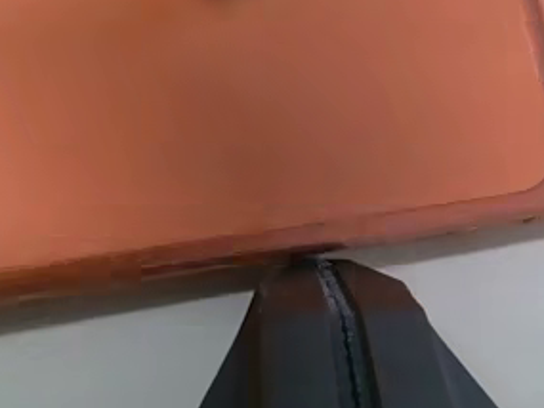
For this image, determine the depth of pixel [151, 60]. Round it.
9 centimetres
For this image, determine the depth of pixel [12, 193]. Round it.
8 centimetres
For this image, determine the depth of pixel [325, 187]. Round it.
9 centimetres
